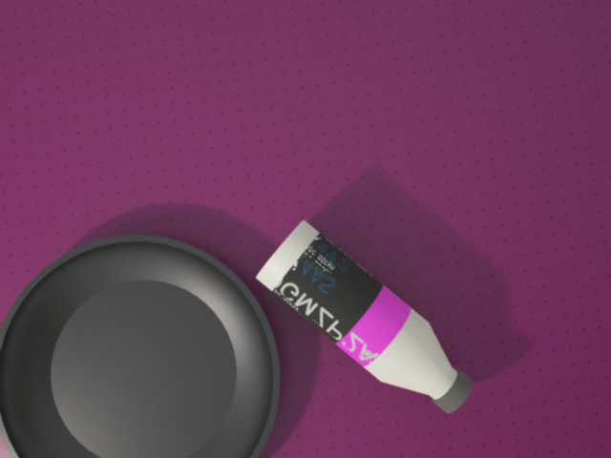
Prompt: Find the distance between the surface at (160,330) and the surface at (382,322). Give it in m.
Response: 0.174 m

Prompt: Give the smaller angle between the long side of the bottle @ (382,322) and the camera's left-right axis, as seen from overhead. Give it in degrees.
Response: 39°

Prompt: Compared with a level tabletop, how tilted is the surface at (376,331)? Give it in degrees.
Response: 2°

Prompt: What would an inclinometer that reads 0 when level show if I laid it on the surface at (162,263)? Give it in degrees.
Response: 31°

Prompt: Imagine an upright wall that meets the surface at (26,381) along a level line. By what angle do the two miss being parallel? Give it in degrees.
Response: 58°

